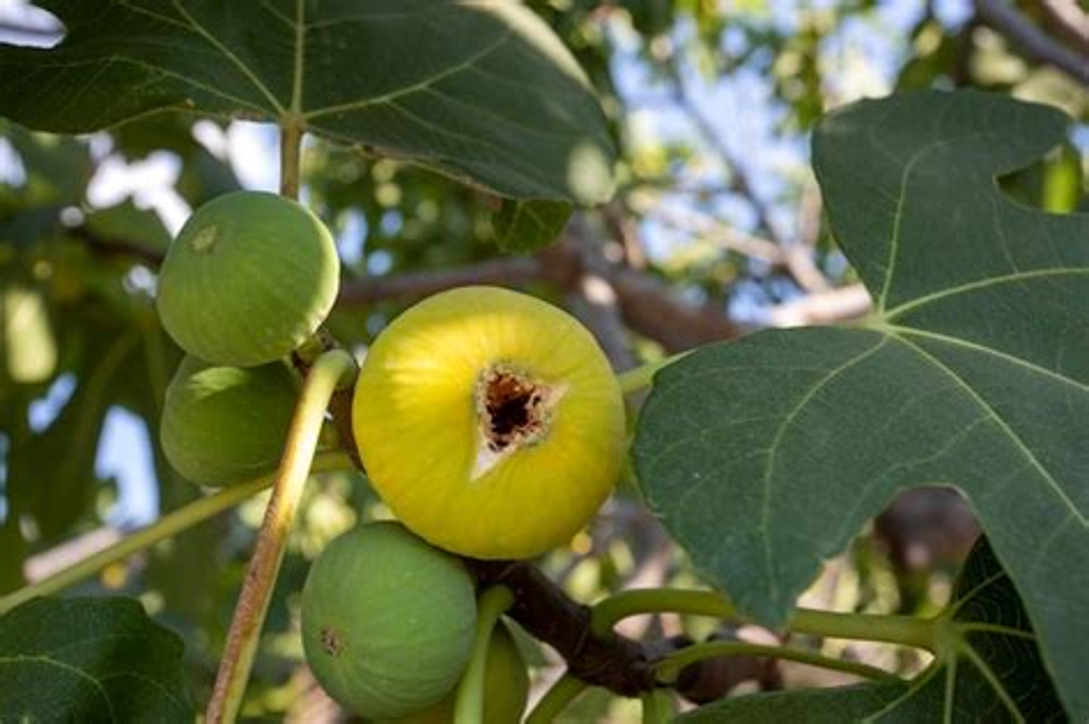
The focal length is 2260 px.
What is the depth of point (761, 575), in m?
0.37
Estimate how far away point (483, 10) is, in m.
0.56
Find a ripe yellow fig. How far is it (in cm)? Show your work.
Position in the image: (490, 424)
Opposite edges: (394, 322), (584, 522)
Apparent size = sqrt((584 - 394)**2 + (522 - 322)**2) = 276 px
Physical size ~ 5.0 cm
Distance = focal length * physical size / apparent size = 2260 * 5.0 / 276 = 40.9 cm
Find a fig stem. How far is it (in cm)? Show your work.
Position in the image: (796, 621)
Opposite edges: (598, 603), (933, 630)
Apparent size = sqrt((933 - 598)**2 + (630 - 603)**2) = 336 px
Physical size ~ 6.5 cm
Distance = focal length * physical size / apparent size = 2260 * 6.5 / 336 = 43.7 cm
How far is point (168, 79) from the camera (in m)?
0.50
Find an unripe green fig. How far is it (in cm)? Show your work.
Position in the image: (246, 279)
Opposite edges: (171, 334), (322, 226)
Apparent size = sqrt((322 - 171)**2 + (334 - 226)**2) = 186 px
Physical size ~ 3.5 cm
Distance = focal length * physical size / apparent size = 2260 * 3.5 / 186 = 42.5 cm
